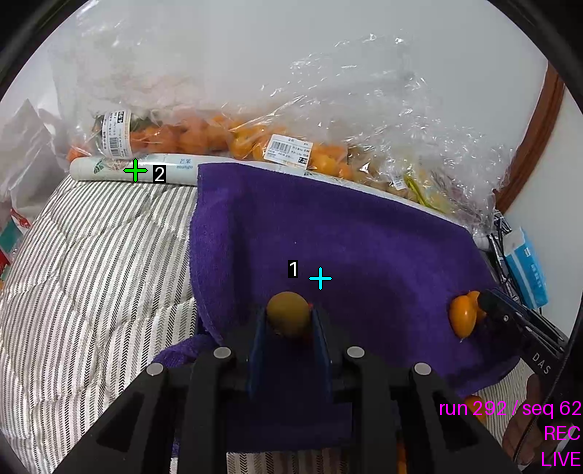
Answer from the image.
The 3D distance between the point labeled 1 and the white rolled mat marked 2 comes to 22.0 centimetres.
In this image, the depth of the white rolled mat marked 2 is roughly 18.8 centimetres.
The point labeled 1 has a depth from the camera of 17.7 centimetres.
